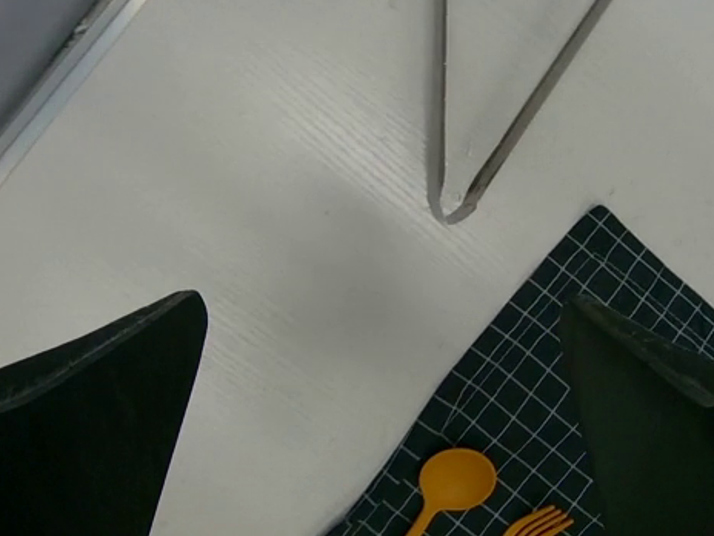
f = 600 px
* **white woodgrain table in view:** true
